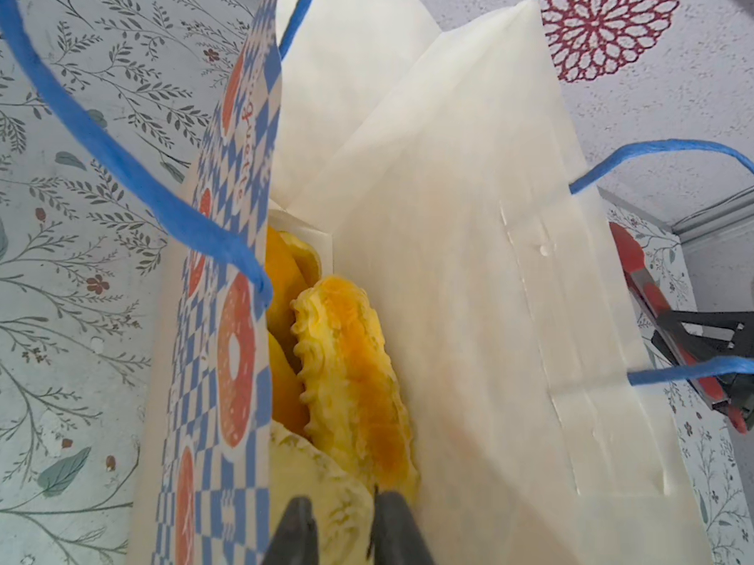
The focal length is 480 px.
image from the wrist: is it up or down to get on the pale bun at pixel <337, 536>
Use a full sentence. In this camera frame, the fingers aim at the pale bun at pixel <337, 536> once they move down.
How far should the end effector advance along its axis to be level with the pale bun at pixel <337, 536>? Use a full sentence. Along where the gripper points, the separation between its tips and the pale bun at pixel <337, 536> is 73 mm.
